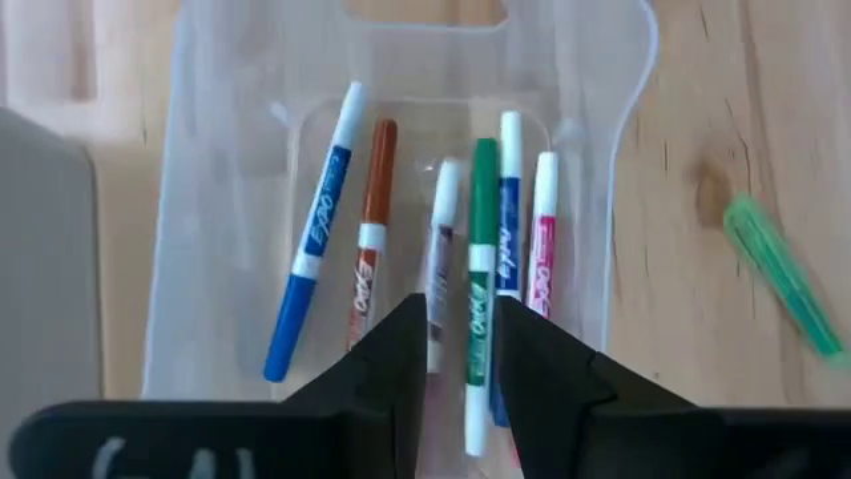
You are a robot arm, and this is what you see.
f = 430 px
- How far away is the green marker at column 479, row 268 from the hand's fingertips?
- 7.6 cm
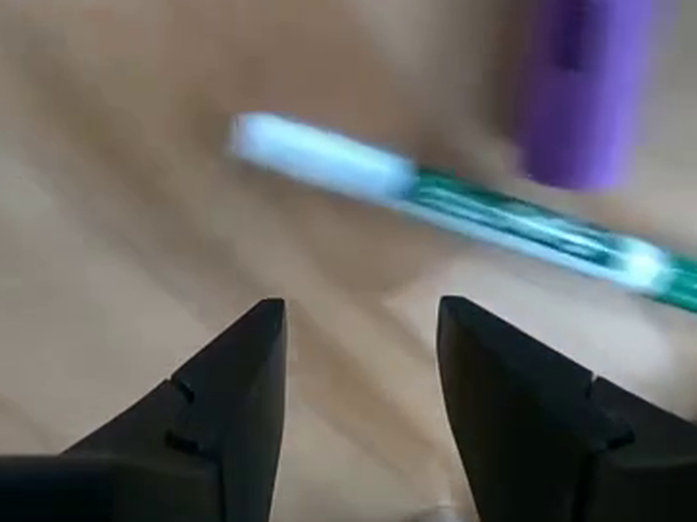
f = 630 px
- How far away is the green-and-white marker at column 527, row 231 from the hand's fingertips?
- 3.9 cm
